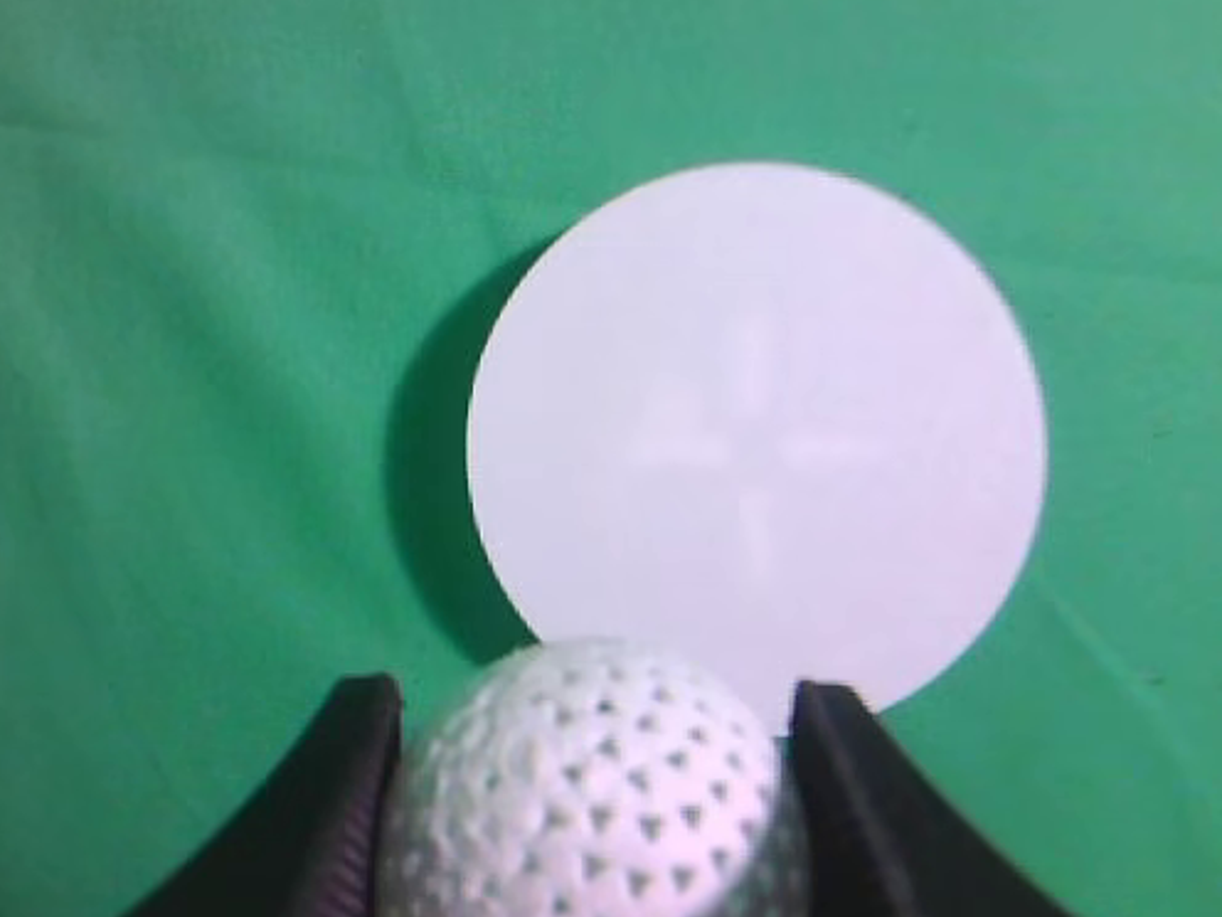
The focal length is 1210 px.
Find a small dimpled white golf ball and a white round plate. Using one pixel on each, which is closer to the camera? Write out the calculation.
Small dimpled white golf ball: at (594, 883), depth ~ 9.4 cm
White round plate: at (760, 427), depth ~ 25.2 cm
Comparison: 9.4 < 25.2
Closer to the camera: small dimpled white golf ball
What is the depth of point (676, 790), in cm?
9.8
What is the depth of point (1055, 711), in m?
0.246
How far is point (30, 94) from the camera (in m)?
0.290
